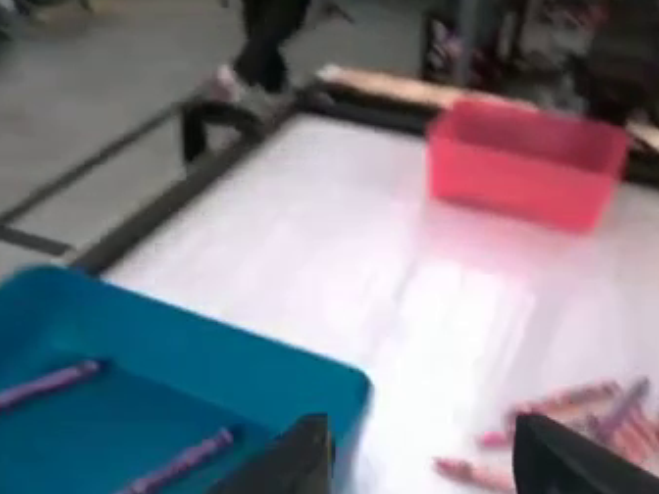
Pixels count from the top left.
1. If the camera were level and pointing due north, would the purple crayon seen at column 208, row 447 be toward the east or west?
west
2. Would the purple crayon be left of centre in a horizontally flipped copy of this image?
no
